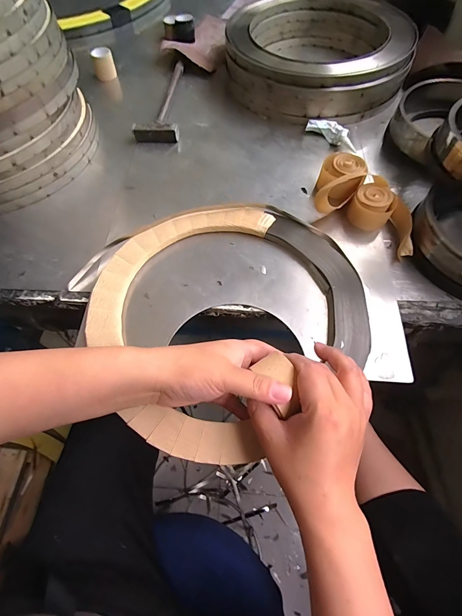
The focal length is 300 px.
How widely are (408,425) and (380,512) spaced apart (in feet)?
2.245

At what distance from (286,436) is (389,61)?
592 mm

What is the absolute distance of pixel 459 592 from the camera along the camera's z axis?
29.0 centimetres

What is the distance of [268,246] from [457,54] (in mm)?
475

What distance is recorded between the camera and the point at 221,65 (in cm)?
61.2

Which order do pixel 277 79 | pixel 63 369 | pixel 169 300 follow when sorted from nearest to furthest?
pixel 63 369, pixel 169 300, pixel 277 79

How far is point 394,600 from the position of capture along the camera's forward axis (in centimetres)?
32.6

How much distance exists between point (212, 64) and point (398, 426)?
1.082 meters

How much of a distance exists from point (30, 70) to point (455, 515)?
1.238 metres

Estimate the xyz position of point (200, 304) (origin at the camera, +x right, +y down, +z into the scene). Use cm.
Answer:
(-3.6, -0.4, 36.0)

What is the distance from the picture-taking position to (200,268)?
38.2cm

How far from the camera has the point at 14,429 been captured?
23.4 cm

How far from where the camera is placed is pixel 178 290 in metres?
0.369

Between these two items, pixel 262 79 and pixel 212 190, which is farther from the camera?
pixel 262 79

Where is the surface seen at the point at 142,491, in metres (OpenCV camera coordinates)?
(-0.146, 0.301, 0.483)

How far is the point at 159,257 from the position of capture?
0.391 m

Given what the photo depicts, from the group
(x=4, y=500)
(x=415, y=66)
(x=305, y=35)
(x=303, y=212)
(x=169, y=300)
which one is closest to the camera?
(x=169, y=300)

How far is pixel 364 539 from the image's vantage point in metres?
0.228

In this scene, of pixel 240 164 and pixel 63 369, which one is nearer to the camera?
pixel 63 369

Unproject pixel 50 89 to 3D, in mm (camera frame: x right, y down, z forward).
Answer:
(-235, -284, 395)

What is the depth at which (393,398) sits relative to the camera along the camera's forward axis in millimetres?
990

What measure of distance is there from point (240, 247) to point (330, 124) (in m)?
0.282

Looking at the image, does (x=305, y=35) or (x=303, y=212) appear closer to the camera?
(x=303, y=212)
